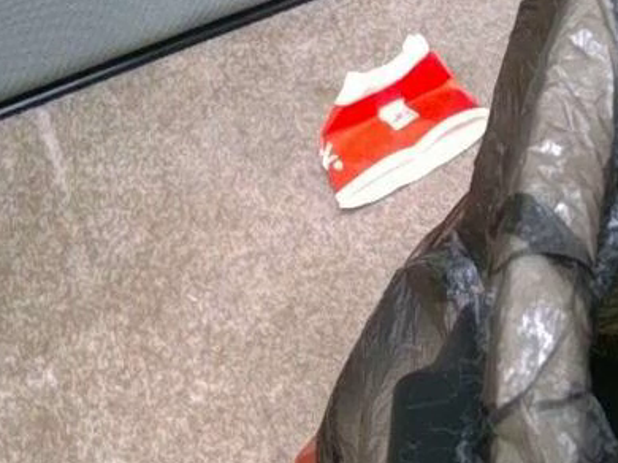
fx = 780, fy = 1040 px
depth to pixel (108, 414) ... 564 millimeters
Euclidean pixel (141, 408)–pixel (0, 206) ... 228 millimeters
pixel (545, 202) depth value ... 113 millimeters
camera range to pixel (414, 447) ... 118 millimeters
